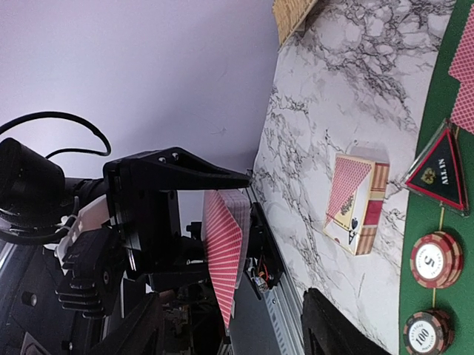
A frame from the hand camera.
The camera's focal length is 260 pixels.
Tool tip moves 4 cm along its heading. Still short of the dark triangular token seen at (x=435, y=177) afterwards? yes
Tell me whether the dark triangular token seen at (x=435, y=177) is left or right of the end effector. right
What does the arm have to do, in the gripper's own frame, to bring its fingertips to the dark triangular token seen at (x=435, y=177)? 14.9 cm right, then 2.3 cm up, then 6.8 cm forward
